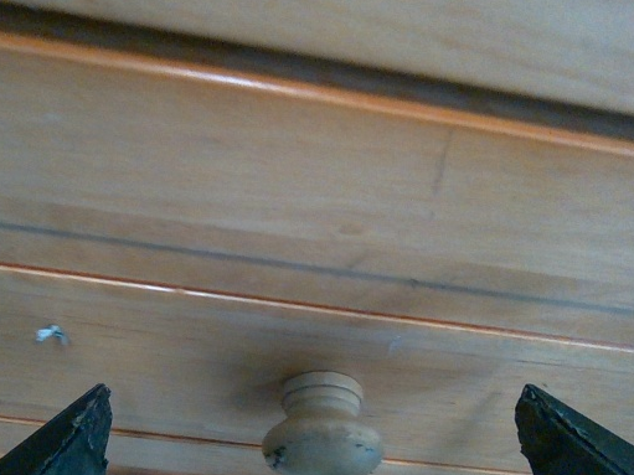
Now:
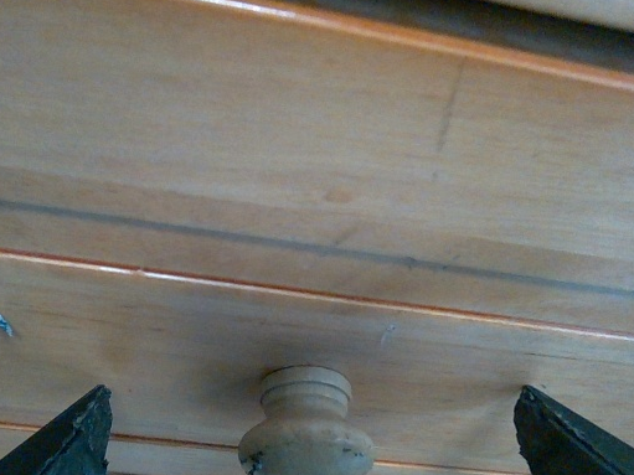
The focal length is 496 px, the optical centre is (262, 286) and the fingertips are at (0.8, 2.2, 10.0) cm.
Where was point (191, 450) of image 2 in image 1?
[216, 448]
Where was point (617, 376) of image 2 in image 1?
[602, 381]
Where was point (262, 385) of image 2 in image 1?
[283, 388]
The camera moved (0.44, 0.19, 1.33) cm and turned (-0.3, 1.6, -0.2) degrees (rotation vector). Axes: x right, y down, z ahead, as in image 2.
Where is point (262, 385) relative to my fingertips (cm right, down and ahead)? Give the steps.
Match in image 1: (283, 388)
Lens distortion: small
Without the rotation = (283, 388) rotated by (0.3, -1.6, 0.2) degrees = (269, 385)
Parallax in x = 269 - 262 = 7 px, too small to triangulate
Depth ≈ 9.8 cm
Right of the camera = (x - centre x) * depth / focal length = (262 - 262) * 9.8 / 496 = 0.0 cm
Down from the camera = (y - centre y) * depth / focal length = (385 - 286) * 9.8 / 496 = 2.0 cm
From the fingertips = (right, down, depth) - fingertips = (0.0, 2.0, 9.8) - (0.8, 2.2, 10.0) = (-0.8, -0.2, -0.2) cm
Between the fingers? yes
